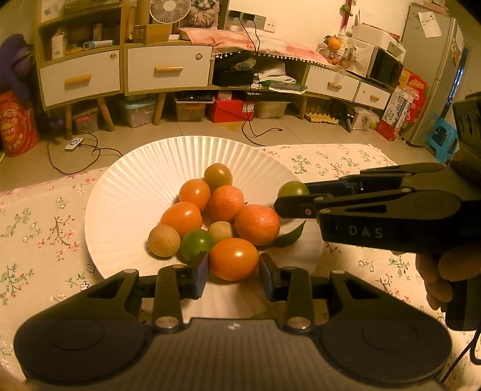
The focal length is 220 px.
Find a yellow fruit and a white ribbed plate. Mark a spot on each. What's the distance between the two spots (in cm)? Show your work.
Yellow fruit: pixel (164, 239), depth ≈ 16.3 cm
White ribbed plate: pixel (129, 200), depth ≈ 19.7 cm
Offset in the image plane ≈ 5.6 cm
Depth offset = 19.7 - 16.3 = 3.4 cm
Straight-line distance = √(offset in the image plane² + depth offset²) = √(5.6² + 3.4²) = 6.6 cm
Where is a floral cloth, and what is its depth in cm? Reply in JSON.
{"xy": [45, 265], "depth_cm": 15.0}
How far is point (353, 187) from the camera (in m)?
0.17
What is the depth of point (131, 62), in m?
0.70
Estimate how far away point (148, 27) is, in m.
0.62
